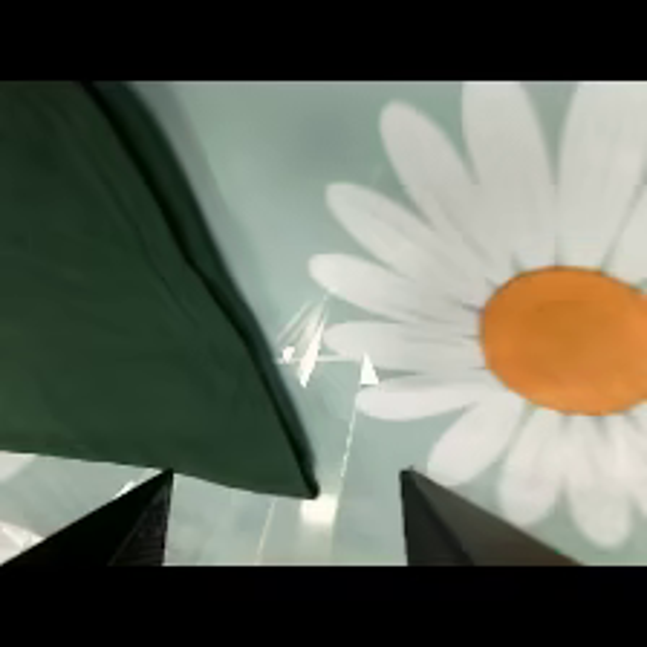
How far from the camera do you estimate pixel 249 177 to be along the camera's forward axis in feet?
0.562

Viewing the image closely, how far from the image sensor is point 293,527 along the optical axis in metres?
0.280

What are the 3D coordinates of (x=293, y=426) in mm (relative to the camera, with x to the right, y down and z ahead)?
(4, 24, 234)

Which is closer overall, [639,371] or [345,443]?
[639,371]

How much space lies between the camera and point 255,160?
167 millimetres

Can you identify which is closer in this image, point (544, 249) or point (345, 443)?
point (544, 249)

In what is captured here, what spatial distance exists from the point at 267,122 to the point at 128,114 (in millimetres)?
42

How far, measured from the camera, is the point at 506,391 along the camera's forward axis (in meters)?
0.178

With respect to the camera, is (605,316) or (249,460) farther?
(249,460)

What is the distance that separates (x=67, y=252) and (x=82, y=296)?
19 millimetres

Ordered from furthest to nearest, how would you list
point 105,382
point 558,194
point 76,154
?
point 105,382 → point 76,154 → point 558,194

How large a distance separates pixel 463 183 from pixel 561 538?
0.404 ft

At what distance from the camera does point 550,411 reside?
6.93 inches

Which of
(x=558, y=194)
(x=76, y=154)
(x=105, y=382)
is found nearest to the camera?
(x=558, y=194)

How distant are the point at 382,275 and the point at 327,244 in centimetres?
1.7

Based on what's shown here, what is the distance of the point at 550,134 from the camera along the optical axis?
13.1 cm

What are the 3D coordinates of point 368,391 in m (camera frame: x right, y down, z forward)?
(0.027, 0.010, 0.204)

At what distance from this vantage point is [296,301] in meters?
0.192

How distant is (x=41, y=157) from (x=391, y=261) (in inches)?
4.40

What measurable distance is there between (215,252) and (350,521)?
0.122 metres

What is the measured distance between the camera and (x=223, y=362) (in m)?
0.225

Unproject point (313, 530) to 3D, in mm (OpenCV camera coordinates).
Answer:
(13, 71, 274)

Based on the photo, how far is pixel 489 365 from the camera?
0.175 meters
